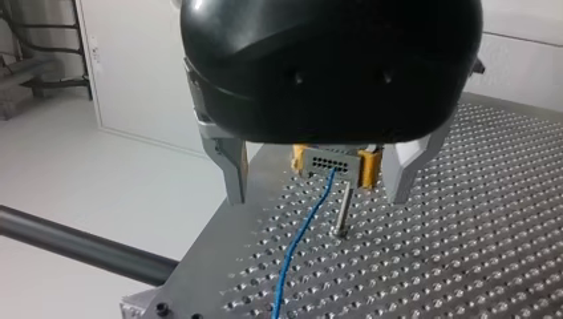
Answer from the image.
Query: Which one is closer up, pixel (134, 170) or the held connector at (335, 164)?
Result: held connector at (335, 164)
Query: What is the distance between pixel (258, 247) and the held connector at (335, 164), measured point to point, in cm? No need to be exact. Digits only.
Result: 14
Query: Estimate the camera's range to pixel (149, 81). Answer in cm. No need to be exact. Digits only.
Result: 159
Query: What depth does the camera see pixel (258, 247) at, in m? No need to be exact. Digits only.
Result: 0.40
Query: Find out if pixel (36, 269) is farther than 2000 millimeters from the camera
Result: No
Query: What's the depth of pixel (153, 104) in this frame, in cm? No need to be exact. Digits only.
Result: 164
